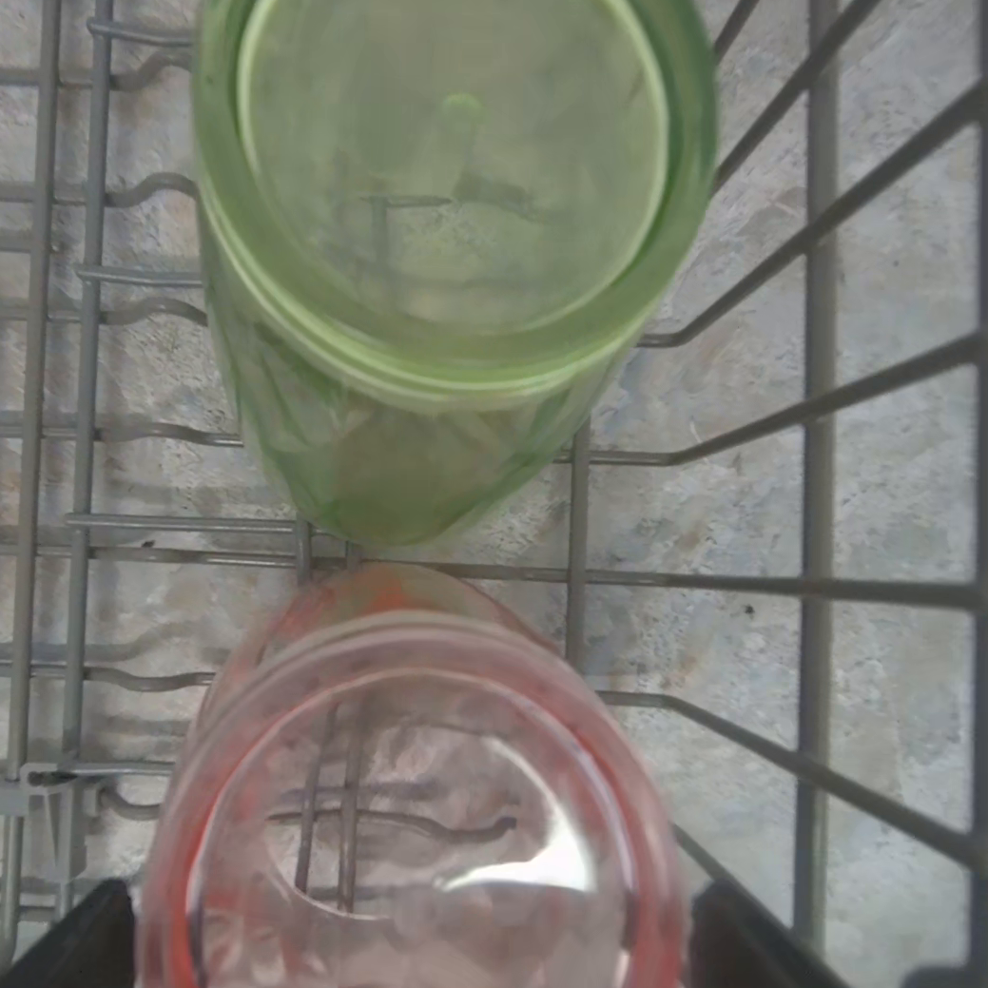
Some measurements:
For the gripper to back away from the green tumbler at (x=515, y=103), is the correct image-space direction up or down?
Down
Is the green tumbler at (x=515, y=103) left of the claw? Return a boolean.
False
